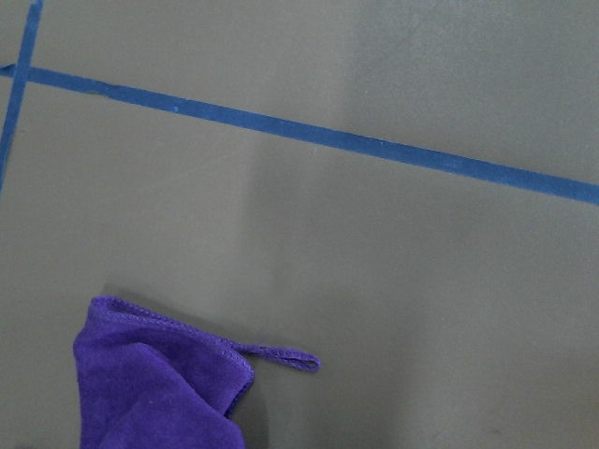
The surface at column 23, row 175 sits 286 mm from the camera.
The distance between the camera and the surface at column 564, row 262 comes out to 233 mm.
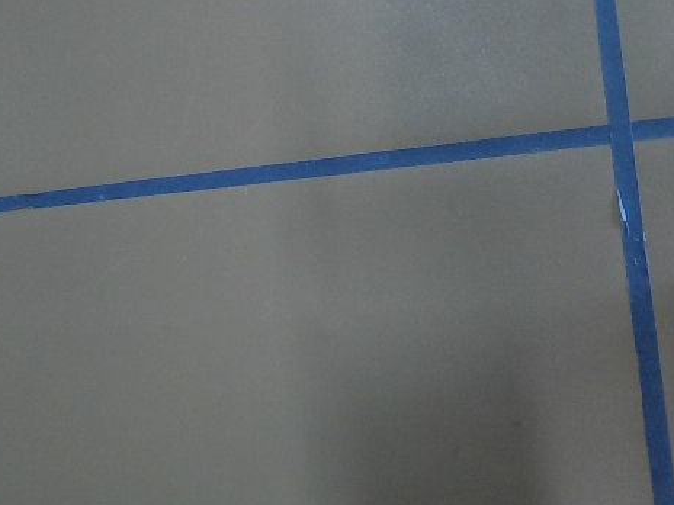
The surface at column 535, row 346 sits 333 mm from the camera.
The distance between the camera and the surface at column 360, row 39 comes out to 369 mm.
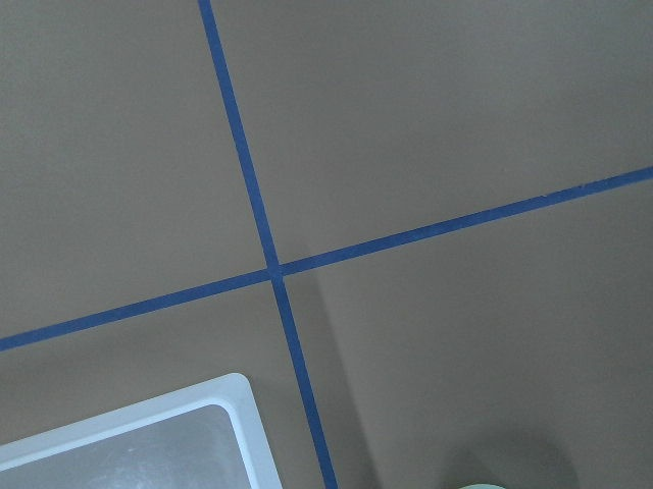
The surface at column 292, row 284 sits 394 mm from the camera.
The distance between the camera and the surface at column 48, row 209 comes out to 390 mm.
